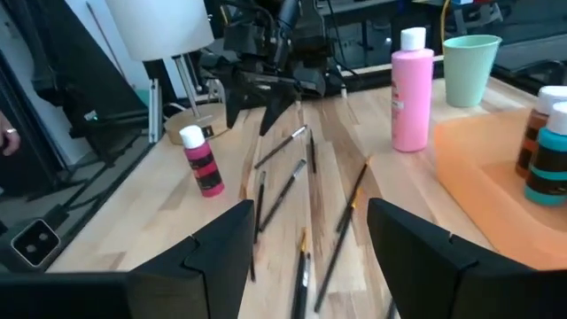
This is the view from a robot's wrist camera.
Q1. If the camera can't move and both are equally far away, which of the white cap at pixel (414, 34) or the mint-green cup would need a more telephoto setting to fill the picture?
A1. the white cap

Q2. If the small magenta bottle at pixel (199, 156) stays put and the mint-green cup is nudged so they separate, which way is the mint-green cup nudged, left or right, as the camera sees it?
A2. right

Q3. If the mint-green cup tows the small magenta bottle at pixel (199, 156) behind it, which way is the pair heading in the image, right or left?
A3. right

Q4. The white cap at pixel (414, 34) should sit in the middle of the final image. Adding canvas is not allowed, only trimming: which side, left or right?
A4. left

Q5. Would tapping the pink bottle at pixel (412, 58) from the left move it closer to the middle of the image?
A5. no

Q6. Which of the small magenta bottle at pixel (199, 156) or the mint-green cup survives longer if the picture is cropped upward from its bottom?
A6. the mint-green cup

